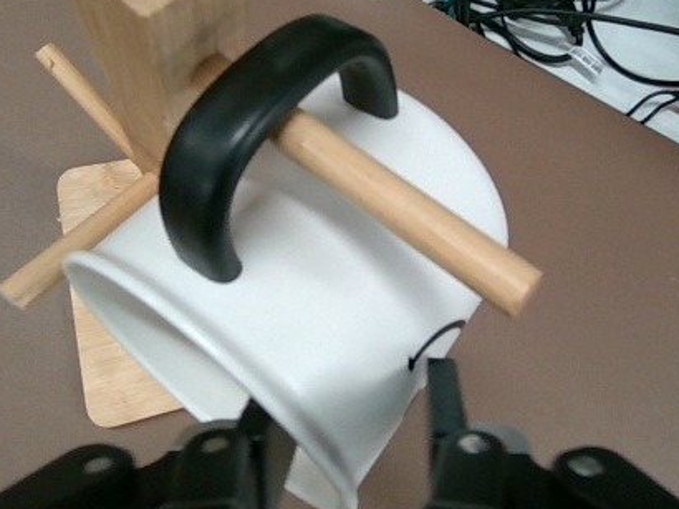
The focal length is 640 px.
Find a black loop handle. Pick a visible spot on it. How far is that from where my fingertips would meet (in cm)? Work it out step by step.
Where the fingertips would meet: pixel (360, 417), depth ~ 16.4 cm
Black loop handle: pixel (260, 88), depth ~ 11.6 cm
Ahead = object depth - fingertip depth = 11.6 - 16.4 = -4.8 cm
Right of the fingertips ~ -1.5 cm
Down from the fingertips ~ -7.8 cm
Distance = sqrt(ahead**2 + right**2 + down**2) = sqrt((-4.8)**2 + (-1.5)**2 + (-7.8)**2) = 9.3 cm
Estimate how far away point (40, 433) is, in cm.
36.8
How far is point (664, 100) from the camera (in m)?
0.566
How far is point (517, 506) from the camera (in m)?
0.104
